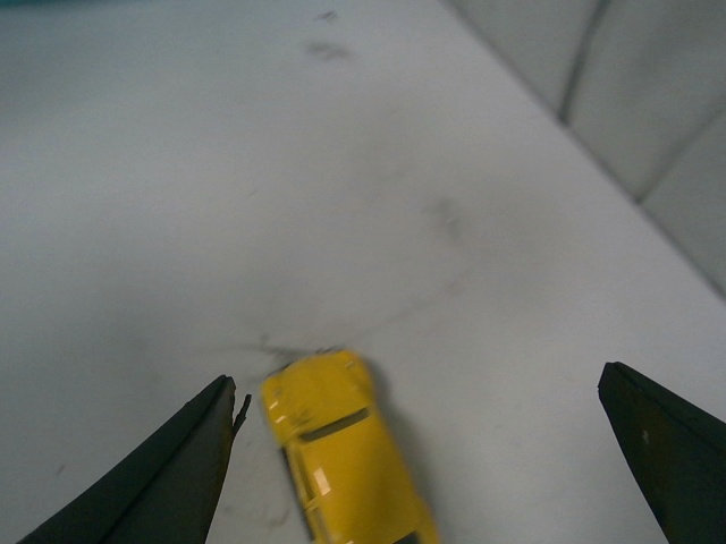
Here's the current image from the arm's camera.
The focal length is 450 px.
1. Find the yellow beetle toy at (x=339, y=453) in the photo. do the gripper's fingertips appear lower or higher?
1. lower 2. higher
2. higher
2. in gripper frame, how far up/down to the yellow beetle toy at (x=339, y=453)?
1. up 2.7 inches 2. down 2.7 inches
2. down 2.7 inches
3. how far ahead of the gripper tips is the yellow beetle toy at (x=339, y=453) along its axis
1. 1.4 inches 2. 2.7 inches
1. 1.4 inches
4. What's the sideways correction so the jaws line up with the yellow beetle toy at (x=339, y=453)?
Left 0.7 inches.
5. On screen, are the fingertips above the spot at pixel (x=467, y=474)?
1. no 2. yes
2. yes
